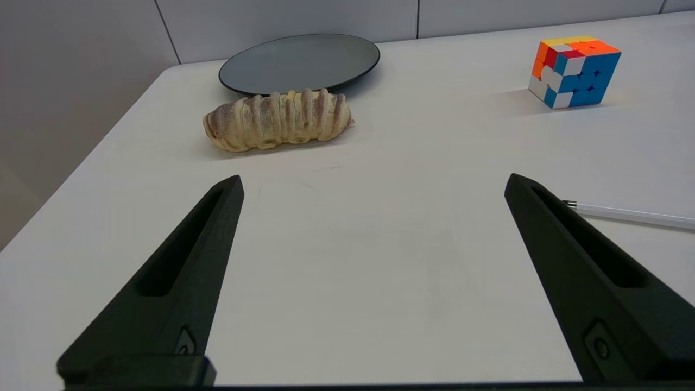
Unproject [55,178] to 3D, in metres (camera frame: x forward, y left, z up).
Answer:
(0.723, 0.620, 0.046)

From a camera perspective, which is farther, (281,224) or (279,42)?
(279,42)

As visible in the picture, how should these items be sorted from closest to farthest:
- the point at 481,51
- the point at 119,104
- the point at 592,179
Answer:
the point at 592,179, the point at 481,51, the point at 119,104

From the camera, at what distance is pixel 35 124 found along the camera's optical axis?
2.098 ft

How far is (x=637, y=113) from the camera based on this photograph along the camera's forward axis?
1.189 ft

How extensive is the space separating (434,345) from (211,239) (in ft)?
0.500

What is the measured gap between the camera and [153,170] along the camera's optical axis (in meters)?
0.356

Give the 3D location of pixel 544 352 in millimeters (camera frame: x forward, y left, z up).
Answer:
(189, -104, -83)

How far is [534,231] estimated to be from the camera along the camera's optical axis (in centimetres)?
10.4

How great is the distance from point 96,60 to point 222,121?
0.402 meters

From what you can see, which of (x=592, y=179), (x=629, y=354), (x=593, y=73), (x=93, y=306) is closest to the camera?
(x=629, y=354)

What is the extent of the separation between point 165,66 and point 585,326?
0.680m

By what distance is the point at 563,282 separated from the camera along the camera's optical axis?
89 millimetres

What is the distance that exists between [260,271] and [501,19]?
0.578 metres

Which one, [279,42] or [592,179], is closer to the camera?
[592,179]

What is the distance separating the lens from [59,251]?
280 mm

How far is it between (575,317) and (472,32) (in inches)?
24.25

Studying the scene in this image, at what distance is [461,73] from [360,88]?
14.0 centimetres

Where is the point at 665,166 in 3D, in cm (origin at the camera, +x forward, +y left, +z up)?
(29.6, -26.7, 2.9)

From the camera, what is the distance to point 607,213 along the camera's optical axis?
25.8 cm

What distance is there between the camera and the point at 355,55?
509 millimetres

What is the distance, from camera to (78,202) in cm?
32.7

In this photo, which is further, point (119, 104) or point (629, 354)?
point (119, 104)
